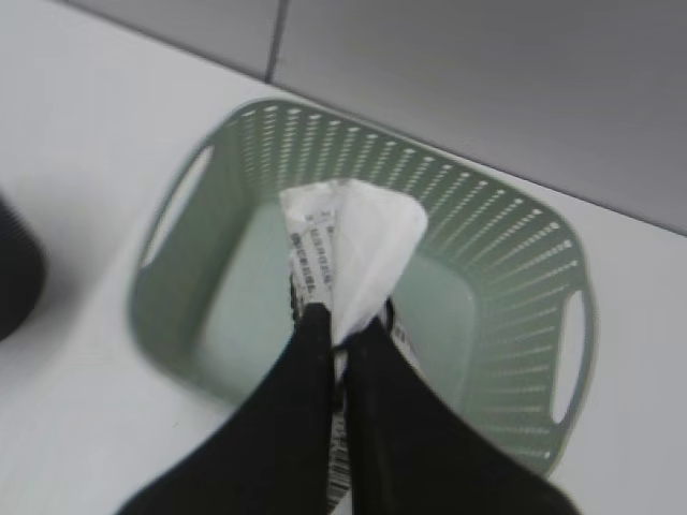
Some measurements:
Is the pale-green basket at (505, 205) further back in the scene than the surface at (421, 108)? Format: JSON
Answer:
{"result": false}
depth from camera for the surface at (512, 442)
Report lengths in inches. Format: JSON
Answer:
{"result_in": 9.9}
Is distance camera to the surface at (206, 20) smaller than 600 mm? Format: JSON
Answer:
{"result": true}
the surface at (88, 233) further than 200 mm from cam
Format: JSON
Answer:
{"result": true}
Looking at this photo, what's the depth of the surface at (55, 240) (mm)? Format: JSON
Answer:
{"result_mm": 293}
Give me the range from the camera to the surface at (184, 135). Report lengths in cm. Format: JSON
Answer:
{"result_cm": 33.1}
